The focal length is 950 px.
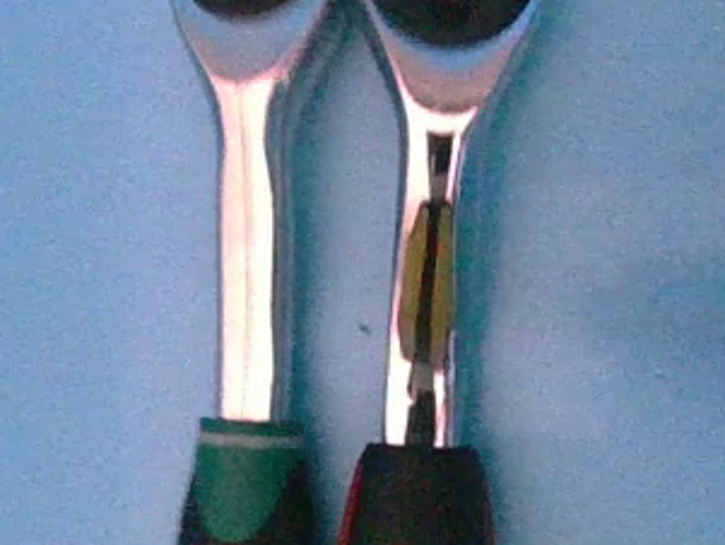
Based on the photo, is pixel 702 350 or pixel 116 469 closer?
pixel 702 350

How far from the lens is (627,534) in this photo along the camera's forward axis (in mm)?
135

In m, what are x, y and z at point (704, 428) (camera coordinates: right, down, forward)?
(0.048, 0.022, 0.133)

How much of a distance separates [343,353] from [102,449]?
4.6 cm

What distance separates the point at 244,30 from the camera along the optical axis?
13.8cm

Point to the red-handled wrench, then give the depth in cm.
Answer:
[415,534], 12.6 cm

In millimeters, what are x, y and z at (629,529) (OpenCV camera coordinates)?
(38, 37, 135)

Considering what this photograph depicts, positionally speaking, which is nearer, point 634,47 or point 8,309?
point 634,47

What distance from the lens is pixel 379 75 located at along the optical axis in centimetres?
14.8

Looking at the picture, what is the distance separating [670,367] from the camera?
13.5cm

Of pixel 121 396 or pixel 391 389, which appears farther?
pixel 121 396

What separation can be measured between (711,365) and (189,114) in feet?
0.293

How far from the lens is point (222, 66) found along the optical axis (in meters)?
0.139

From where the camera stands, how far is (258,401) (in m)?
0.138

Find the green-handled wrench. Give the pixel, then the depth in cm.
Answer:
(242, 341), 14.0 cm

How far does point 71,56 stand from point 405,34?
6.4cm

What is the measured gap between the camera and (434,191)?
133 mm

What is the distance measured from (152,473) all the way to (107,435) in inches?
0.42

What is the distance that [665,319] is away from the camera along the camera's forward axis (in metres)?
0.135
